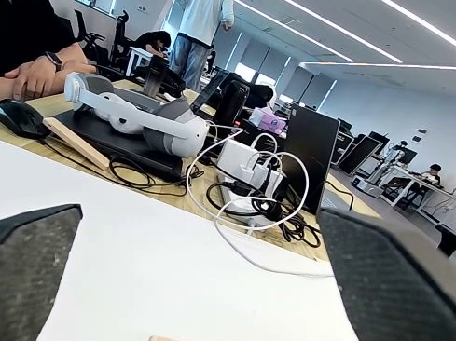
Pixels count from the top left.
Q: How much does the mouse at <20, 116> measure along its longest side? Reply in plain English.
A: About 10.2 cm.
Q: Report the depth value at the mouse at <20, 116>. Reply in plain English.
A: Close to 47.9 cm.
